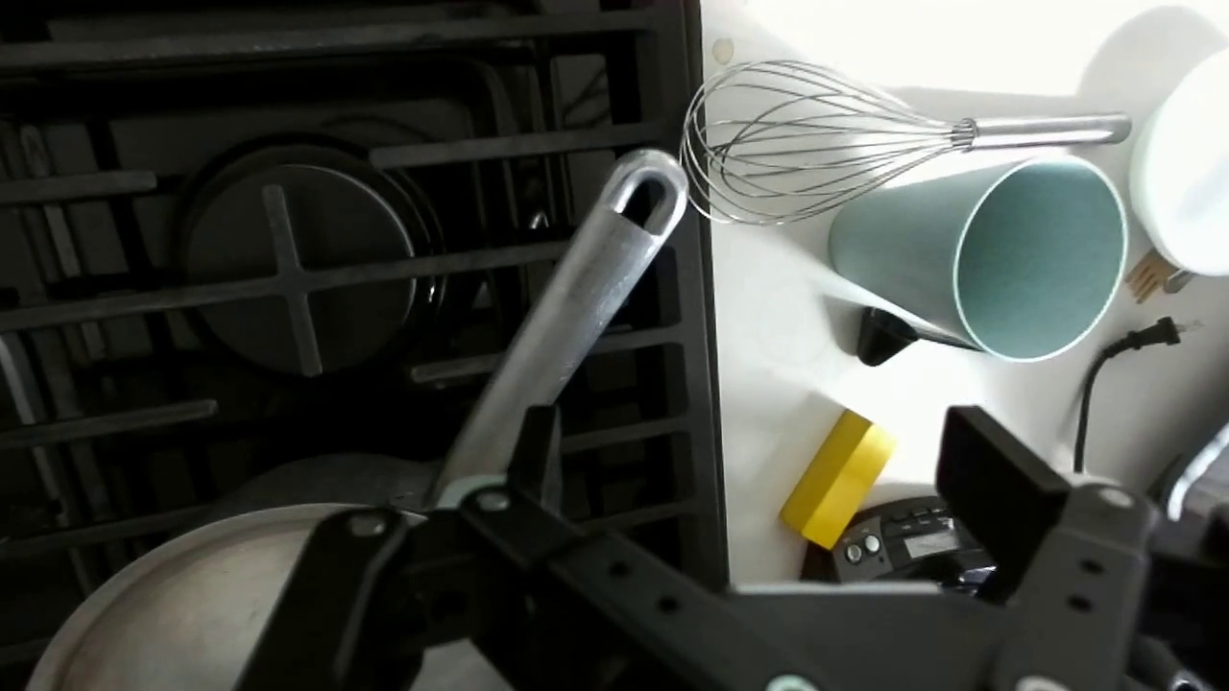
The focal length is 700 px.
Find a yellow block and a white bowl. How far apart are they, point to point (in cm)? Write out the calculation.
Yellow block: at (837, 481), depth ≈ 42.4 cm
White bowl: at (1192, 173), depth ≈ 43.2 cm
Offset in the image plane ≈ 28.9 cm
Depth offset = 43.2 - 42.4 = 0.8 cm
Straight-line distance = √(offset in the image plane² + depth offset²) = √(28.9² + 0.8²) = 28.9 cm
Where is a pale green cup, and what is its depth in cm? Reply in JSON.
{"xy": [899, 246], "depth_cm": 33.1}
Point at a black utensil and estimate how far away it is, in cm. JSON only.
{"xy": [880, 336], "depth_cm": 42.0}
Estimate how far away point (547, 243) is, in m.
0.34
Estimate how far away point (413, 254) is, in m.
0.36
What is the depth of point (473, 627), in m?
0.12
